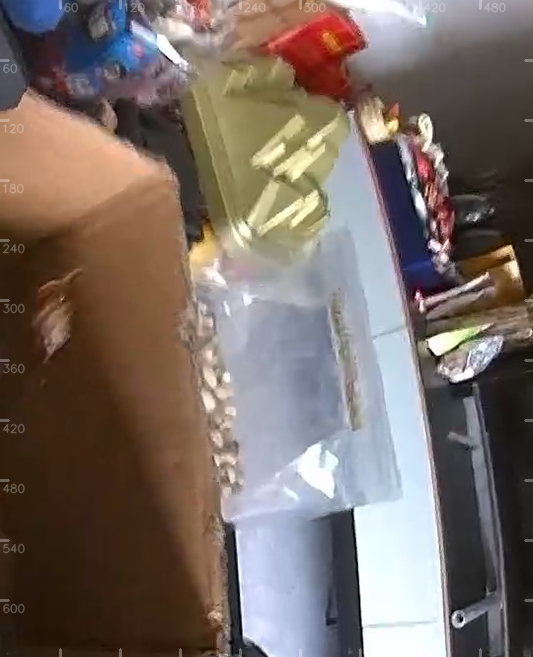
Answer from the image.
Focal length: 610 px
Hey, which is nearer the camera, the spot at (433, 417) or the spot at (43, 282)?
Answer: The spot at (43, 282)
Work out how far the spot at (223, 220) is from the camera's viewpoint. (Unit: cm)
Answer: 46.1 cm
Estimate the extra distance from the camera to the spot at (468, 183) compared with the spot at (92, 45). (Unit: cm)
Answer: 139.7 cm
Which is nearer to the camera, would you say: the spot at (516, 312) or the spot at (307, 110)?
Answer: The spot at (307, 110)
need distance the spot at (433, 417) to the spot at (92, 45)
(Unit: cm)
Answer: 112.0 cm
